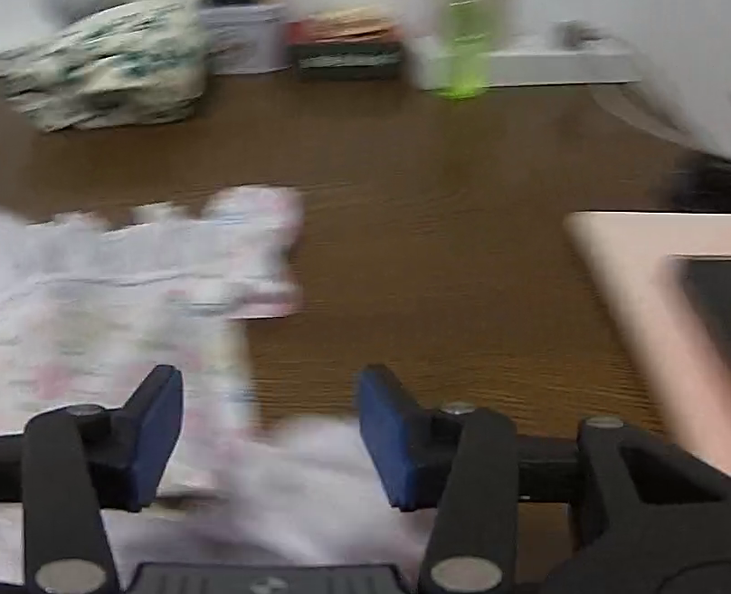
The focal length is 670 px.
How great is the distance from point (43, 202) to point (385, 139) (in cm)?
19.9

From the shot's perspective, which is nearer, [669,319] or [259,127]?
[669,319]

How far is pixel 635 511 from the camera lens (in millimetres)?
73

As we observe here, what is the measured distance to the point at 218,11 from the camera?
1.513 ft

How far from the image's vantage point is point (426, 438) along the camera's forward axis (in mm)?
103

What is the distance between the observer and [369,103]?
43.0cm

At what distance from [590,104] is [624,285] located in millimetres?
213

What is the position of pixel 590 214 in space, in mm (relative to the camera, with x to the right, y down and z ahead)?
(106, -36, 301)

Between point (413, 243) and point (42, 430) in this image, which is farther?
point (413, 243)

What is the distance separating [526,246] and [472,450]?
8.40 inches

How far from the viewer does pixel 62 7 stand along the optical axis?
632 millimetres

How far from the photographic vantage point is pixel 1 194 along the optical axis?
35.1 centimetres

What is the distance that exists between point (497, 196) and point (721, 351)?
0.144 meters

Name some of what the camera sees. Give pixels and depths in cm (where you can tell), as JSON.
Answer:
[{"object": "ruffled sleeve", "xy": [318, 464]}, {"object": "pink board", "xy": [642, 273], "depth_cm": 25.9}]

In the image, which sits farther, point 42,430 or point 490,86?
point 490,86

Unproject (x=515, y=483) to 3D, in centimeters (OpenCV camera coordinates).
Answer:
(1.9, 2.4, 8.2)

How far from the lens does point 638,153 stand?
14.28 inches

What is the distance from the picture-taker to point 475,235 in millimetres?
300
